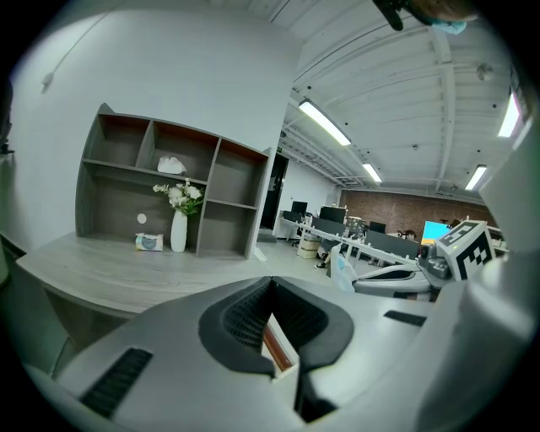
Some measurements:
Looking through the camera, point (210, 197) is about 0.60 m away.
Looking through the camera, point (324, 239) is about 2.85 m away.
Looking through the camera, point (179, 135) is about 0.45 m away.
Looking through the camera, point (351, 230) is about 2.13 m away.
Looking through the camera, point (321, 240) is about 2.94 m away.
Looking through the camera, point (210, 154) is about 0.56 m away.
